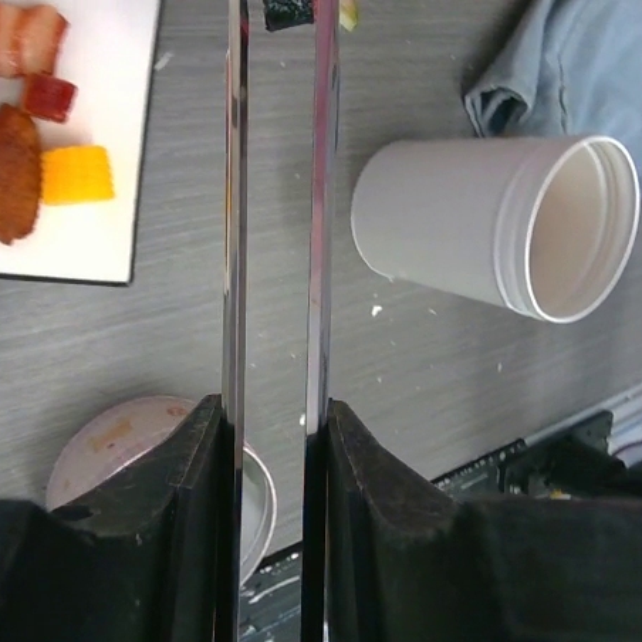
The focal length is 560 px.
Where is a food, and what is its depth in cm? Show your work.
Position in the image: (7, 188)
Edges: (7, 104), (7, 243)
Apparent span = 243 − 104 = 139 px
Actual span ≈ 6.8 cm
Distance = focal length × actual span ÷ apparent span = 560 × 6.8 ÷ 139 = 27.4 cm
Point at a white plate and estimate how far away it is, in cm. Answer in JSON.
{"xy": [80, 242], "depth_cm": 30.5}
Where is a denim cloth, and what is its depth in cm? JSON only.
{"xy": [575, 71], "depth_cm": 46.2}
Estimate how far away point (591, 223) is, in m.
0.362
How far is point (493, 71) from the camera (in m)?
0.418
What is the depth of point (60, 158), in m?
0.274
